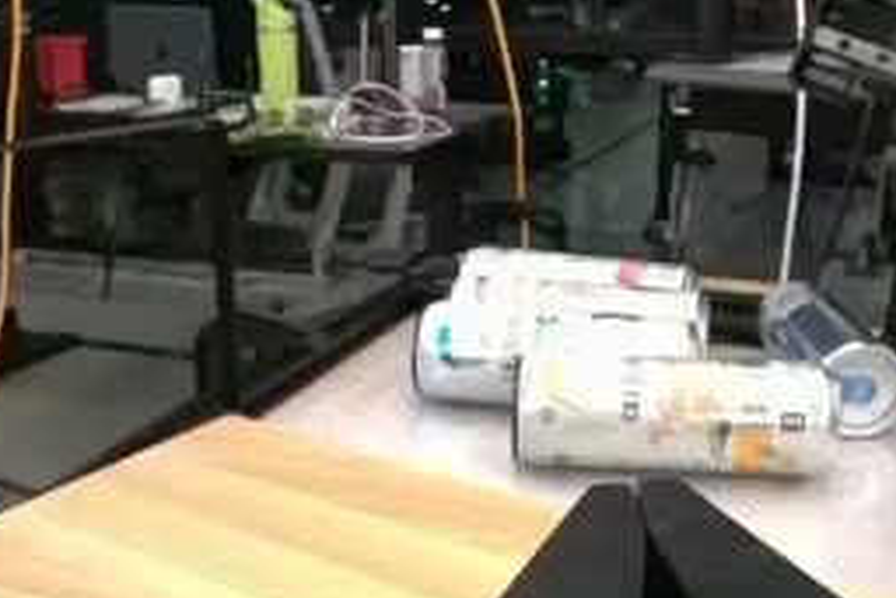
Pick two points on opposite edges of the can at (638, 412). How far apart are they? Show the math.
Real size ≈ 15.2 cm
Edges: (514, 405), (832, 424)
Apparent size = √((832 − 514)² + (424 − 405)²) = 319 px
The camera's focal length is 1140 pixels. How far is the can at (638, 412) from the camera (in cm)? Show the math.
Distance from the camera = focal length × real size ÷ apparent size = 1140 × 15.2 ÷ 319 = 54.3 cm
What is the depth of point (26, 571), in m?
0.37
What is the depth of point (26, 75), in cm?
237.8
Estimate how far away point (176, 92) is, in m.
2.36
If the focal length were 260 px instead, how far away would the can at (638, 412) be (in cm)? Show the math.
Distance from the camera = focal length × real size ÷ apparent size = 260 × 15.2 ÷ 319 = 12.4 cm
